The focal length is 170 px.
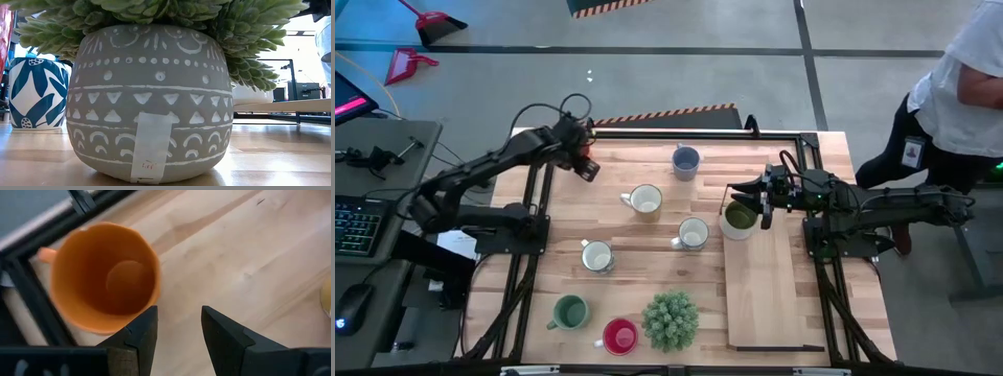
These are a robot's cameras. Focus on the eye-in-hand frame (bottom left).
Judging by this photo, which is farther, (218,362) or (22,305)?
(22,305)

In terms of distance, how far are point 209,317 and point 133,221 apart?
0.623 ft

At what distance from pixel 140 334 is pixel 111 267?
16.8 cm

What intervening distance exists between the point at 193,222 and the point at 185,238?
0.03 m

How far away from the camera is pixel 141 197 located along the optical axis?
234mm

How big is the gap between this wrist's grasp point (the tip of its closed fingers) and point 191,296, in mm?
116

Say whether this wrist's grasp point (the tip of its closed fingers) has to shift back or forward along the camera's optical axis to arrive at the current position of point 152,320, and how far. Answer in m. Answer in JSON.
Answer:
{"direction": "back", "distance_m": 0.025}

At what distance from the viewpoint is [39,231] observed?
0.22 m

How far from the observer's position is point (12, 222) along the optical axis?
22.3 centimetres

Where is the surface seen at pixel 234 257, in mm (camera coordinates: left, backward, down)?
(-92, -226, -36)

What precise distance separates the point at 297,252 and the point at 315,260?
0.03 metres

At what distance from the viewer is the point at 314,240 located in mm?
225

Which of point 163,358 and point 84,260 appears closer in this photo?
point 84,260

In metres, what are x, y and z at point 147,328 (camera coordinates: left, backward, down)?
(0.009, -0.073, 0.019)

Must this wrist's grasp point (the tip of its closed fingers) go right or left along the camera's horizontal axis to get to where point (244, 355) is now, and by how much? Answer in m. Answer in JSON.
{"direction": "right", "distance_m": 0.018}

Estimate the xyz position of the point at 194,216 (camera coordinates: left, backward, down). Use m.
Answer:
(-0.039, -0.230, -0.094)

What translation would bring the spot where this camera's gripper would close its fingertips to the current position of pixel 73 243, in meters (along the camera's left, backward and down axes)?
(0.091, -0.034, -0.055)

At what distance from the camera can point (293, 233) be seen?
0.23 m

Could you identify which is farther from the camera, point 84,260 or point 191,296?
point 191,296

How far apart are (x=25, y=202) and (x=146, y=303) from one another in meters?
0.21

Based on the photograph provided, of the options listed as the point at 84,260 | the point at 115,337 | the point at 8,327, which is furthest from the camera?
the point at 8,327

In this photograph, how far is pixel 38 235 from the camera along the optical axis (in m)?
0.22

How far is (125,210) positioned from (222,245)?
0.14 metres

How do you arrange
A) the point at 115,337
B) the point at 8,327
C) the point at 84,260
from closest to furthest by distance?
the point at 115,337, the point at 84,260, the point at 8,327

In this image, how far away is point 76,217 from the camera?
22.0 centimetres

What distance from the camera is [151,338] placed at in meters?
0.08

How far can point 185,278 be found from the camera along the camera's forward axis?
225mm
